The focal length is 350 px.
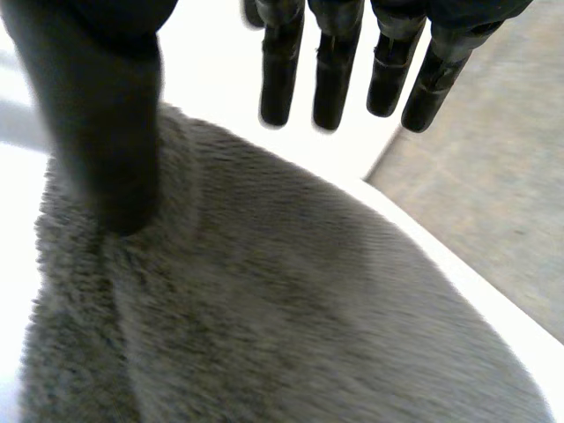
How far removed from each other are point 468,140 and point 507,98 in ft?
0.327

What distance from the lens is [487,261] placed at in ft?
2.042

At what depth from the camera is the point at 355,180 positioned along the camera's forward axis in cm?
82.9

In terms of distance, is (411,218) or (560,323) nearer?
(560,323)

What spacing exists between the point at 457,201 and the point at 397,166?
0.601ft

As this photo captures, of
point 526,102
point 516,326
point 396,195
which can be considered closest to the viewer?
point 516,326

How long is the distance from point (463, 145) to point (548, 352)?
16.14 inches

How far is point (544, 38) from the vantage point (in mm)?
632

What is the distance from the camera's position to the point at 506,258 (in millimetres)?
599

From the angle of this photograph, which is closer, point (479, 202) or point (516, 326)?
point (516, 326)

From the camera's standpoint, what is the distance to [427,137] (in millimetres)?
784

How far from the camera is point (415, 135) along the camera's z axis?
811 millimetres

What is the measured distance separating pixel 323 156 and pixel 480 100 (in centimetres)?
33.7

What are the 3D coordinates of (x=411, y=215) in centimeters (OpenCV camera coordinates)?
(29.5, 1.5, 77.0)

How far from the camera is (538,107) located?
2.013ft

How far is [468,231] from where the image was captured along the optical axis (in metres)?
0.662

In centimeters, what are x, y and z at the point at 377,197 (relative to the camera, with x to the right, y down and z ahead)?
(21.8, -2.4, 76.7)
